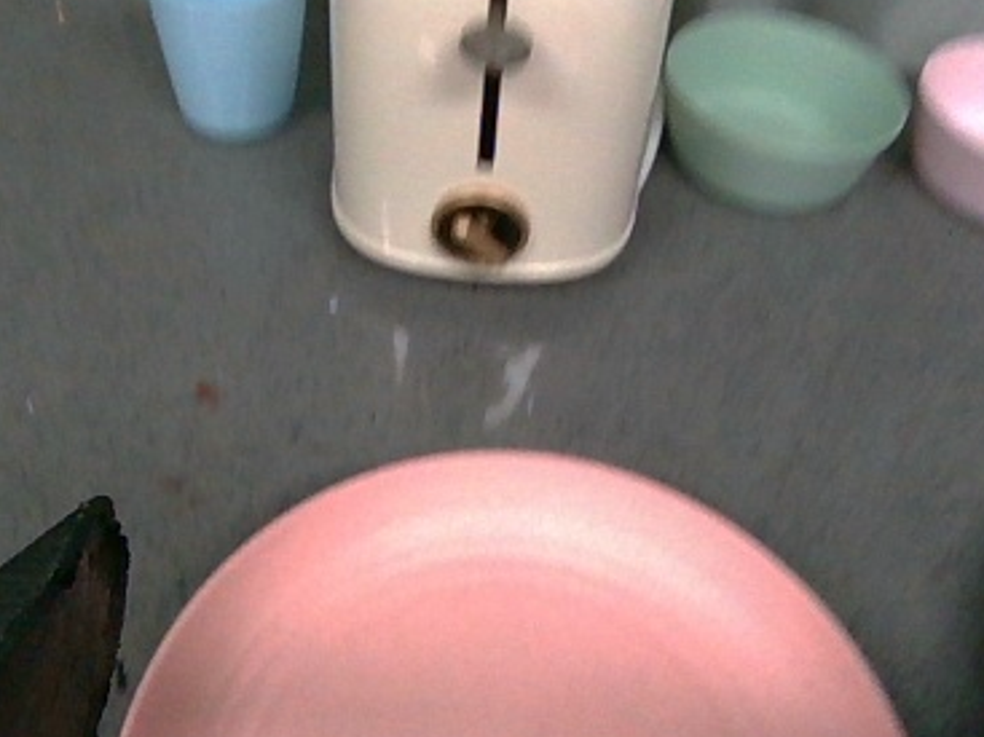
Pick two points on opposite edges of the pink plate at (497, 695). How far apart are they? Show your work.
Physical size ≈ 22.6 cm
Opposite edges: (135, 698), (886, 698)
Apparent size = 886 − 135 = 751 px
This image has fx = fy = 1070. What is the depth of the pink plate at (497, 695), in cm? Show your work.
Depth = focal length × physical size / apparent size = 1070 × 22.6 / 751 = 32.2 cm
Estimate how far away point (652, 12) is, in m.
0.384
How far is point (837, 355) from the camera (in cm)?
46.7
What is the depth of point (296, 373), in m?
0.442
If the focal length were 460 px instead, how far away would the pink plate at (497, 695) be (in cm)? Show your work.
Depth = focal length × physical size / apparent size = 460 × 22.6 / 751 = 13.8 cm
